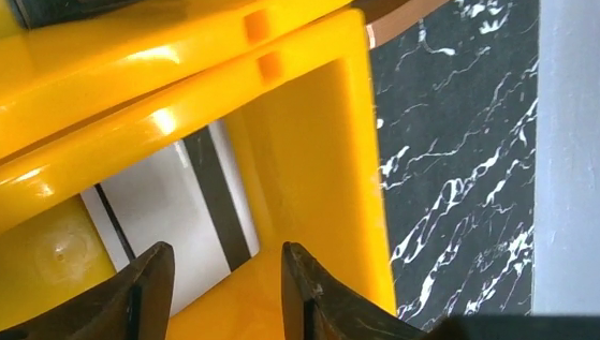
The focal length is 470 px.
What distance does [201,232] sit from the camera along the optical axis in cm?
19.5

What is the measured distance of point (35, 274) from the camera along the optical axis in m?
0.154

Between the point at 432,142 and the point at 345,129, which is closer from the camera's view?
the point at 345,129

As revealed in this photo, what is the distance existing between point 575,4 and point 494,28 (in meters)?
0.097

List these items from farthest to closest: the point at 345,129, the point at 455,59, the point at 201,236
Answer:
the point at 455,59 > the point at 201,236 > the point at 345,129

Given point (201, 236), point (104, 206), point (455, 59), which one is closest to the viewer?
point (104, 206)

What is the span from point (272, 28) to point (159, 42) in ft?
0.095

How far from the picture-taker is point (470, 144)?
355mm

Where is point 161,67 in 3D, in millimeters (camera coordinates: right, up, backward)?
(-28, 21, -93)

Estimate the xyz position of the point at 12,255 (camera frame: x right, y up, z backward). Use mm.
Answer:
(-98, -29, -147)

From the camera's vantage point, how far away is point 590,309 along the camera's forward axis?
52.3 centimetres

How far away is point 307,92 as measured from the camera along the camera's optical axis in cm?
14.2

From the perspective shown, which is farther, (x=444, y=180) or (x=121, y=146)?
(x=444, y=180)

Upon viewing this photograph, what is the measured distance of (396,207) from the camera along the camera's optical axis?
12.13 inches

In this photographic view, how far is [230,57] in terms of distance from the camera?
104mm

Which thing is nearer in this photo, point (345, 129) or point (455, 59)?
point (345, 129)

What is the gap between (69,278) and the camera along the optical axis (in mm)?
163

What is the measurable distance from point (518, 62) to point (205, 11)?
329 millimetres

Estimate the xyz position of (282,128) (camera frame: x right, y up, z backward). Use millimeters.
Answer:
(-6, 14, -161)

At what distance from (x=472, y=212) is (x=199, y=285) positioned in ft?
0.848

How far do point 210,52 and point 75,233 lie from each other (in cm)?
9.9

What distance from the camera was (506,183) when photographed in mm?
416

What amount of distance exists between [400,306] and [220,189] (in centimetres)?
20.3
